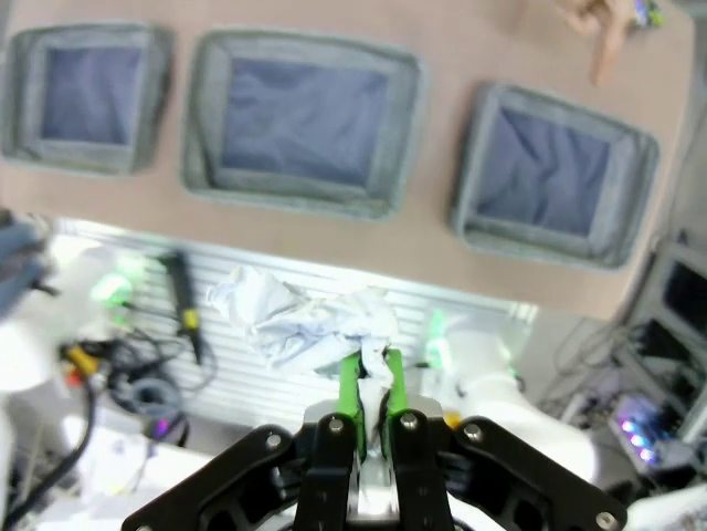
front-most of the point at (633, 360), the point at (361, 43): the point at (361, 43)
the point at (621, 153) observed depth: 0.510 meters
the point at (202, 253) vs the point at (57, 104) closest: the point at (57, 104)
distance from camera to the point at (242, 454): 0.095 meters
